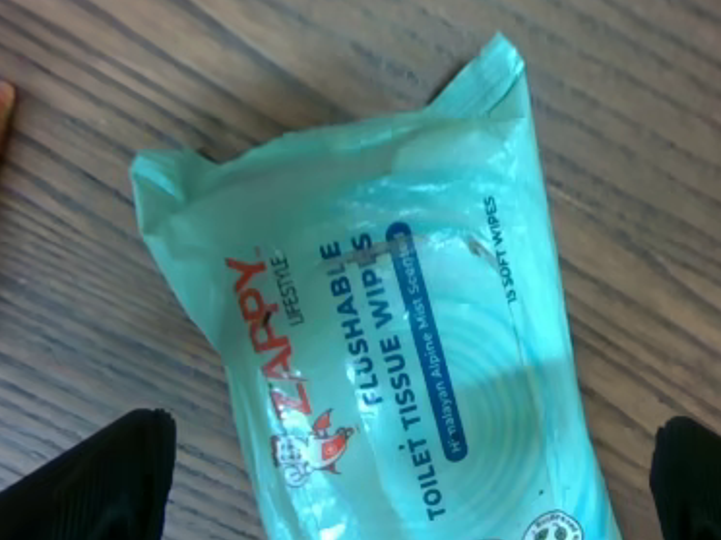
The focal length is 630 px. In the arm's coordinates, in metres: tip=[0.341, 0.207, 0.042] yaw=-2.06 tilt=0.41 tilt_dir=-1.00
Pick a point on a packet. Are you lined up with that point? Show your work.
Packet: at (351, 246)
Going straight down, the gripper lands at: (390, 390)
Error right in the picture ≈ -0.007 m
Error up in the picture ≈ 0.027 m
Picture right, in the arm's axes = (cos(yaw), sin(yaw)) = (cos(-2.06), sin(-2.06)) = (-0.470, -0.883)
Picture up, in the arm's axes = (-sin(yaw), cos(yaw)) = (0.883, -0.470)
Move = error right * picture right + error up * picture up = -0.007 * (-0.470, -0.883) + 0.027 * (0.883, -0.470) = (0.027, -0.007) m
Goal = tip + move = (0.341, 0.207) + (0.027, -0.007) = (0.368, 0.200) m
Distance to move = sqrt(0.027^2 + (-0.007)^2) = 0.028 m
Lined up (within 0.02 m)? 0.028 >= 0.02, so no
